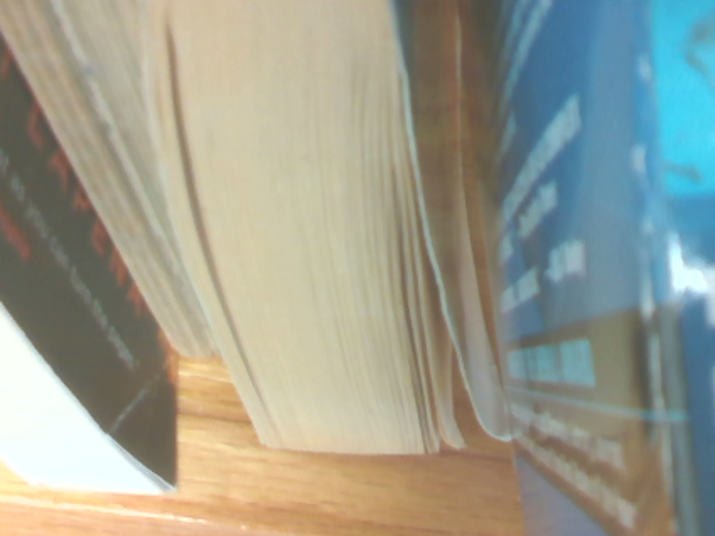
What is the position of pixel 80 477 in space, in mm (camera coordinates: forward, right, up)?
(165, -44, -34)

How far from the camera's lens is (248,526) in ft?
0.569

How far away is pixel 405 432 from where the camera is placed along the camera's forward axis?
0.560 feet

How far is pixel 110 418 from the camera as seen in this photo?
0.515ft

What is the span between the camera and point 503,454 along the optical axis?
18.6 cm

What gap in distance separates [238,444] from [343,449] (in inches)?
0.72

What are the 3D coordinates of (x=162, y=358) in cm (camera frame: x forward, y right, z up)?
(17.8, -3.4, -1.6)

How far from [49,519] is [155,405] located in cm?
2.6

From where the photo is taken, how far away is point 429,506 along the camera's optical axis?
180 mm

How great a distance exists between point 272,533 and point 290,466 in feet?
0.038

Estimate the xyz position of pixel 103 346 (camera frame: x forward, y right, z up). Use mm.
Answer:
(157, -39, -12)

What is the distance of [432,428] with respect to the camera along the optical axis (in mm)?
172

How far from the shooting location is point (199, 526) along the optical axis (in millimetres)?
173

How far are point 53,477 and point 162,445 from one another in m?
0.018

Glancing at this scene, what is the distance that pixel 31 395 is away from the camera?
14.6cm

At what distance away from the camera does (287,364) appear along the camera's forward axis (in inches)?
6.13

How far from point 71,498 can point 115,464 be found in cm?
1.3
